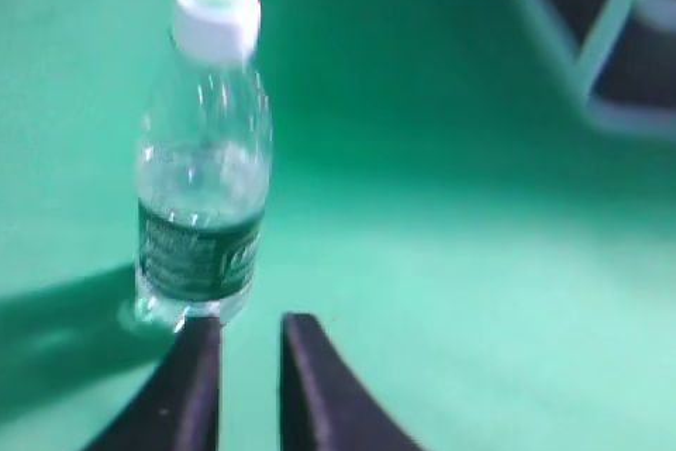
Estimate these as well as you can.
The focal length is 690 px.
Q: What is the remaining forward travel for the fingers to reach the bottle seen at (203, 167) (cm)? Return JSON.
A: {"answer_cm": 16.3}
